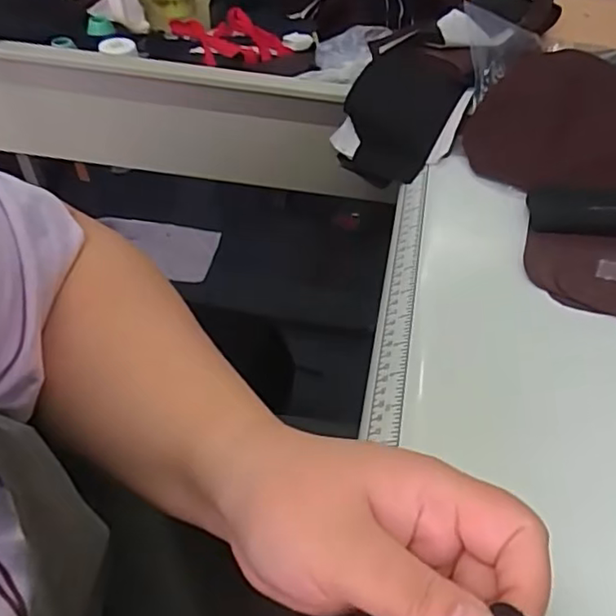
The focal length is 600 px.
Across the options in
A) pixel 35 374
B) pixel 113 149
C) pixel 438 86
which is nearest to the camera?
pixel 35 374

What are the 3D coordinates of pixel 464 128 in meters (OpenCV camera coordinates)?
(0.155, -0.178, 0.571)

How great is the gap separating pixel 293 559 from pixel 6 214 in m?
0.195

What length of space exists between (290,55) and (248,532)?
684 mm

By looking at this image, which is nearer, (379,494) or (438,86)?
(379,494)

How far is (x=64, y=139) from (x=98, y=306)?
517 millimetres

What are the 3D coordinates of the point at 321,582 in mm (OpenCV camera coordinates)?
(5, 87, 203)

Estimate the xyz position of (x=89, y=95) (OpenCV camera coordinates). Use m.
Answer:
(-0.242, -0.241, 0.702)

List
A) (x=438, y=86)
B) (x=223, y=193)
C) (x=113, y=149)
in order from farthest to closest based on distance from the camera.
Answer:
(x=223, y=193) → (x=113, y=149) → (x=438, y=86)

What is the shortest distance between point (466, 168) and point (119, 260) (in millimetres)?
336

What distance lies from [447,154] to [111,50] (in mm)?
397

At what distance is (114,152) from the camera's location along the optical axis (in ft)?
2.504

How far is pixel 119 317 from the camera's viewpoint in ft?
1.057

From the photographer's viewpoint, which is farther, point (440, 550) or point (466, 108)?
point (466, 108)

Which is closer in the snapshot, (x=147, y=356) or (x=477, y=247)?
(x=147, y=356)

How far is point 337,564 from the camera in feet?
0.653

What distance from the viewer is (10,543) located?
218mm

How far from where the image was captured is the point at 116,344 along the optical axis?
0.311 meters

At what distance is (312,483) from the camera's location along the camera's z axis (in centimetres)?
21.9

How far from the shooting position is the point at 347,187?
0.718 m

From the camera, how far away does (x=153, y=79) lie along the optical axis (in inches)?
26.09

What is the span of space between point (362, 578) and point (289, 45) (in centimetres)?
70.7

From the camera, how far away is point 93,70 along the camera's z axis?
670mm
